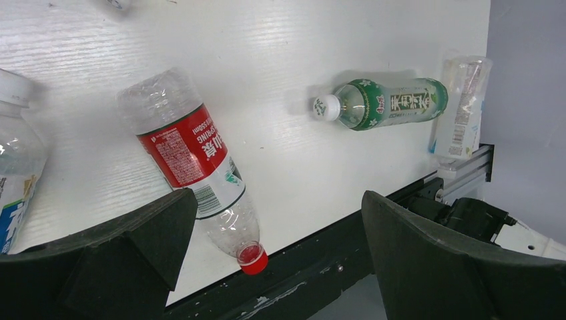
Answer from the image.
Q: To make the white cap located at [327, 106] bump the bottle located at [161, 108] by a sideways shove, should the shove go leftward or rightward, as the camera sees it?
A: leftward
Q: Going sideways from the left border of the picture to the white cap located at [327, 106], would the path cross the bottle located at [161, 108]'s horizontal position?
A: yes
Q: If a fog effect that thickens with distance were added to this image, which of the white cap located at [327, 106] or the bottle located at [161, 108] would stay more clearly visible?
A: the bottle
